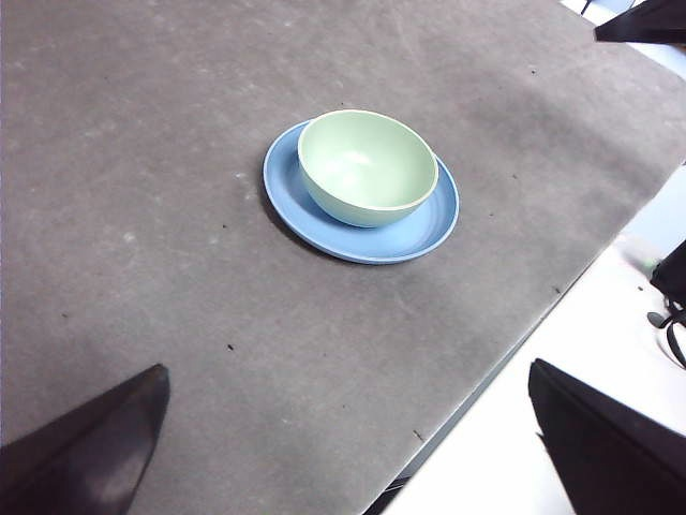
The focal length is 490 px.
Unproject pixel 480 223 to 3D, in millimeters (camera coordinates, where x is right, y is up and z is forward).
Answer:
(140, 37, 527)

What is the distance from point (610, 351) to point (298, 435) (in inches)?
11.85

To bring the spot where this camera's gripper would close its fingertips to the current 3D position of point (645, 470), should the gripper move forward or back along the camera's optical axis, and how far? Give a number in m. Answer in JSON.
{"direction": "back", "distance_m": 0.044}

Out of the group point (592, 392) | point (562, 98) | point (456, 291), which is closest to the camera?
point (592, 392)

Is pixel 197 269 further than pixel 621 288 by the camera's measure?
No

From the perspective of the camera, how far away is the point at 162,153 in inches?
19.17

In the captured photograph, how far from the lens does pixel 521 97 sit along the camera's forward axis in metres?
0.702

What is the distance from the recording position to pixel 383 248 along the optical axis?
1.533 ft

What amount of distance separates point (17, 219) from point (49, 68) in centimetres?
21.5

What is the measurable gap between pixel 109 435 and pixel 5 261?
364 millimetres

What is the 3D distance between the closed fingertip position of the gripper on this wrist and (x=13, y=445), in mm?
71

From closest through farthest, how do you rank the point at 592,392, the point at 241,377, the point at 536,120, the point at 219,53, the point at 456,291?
the point at 592,392
the point at 241,377
the point at 456,291
the point at 219,53
the point at 536,120

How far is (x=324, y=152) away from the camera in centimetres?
50.7

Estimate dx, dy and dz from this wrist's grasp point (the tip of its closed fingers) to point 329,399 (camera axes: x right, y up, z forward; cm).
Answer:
(-1.7, -7.8, 24.7)

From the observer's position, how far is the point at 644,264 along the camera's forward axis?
53.6 centimetres

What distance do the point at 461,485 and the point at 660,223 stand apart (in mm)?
431

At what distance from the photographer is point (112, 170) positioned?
1.510 feet

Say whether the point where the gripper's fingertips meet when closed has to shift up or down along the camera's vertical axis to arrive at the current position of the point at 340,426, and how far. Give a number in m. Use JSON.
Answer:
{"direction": "down", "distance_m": 0.095}

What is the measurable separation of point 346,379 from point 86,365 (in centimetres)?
18.9

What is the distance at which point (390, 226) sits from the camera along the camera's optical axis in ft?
1.605

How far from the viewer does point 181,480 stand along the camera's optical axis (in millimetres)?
317

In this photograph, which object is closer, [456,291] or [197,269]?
[197,269]

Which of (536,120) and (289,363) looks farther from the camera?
(536,120)

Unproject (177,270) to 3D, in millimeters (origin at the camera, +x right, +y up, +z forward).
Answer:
(-145, -11, 408)

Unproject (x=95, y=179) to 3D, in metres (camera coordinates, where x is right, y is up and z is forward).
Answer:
(-0.234, 0.072, 0.449)

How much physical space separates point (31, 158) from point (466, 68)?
568 millimetres

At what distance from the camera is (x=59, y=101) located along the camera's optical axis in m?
0.500
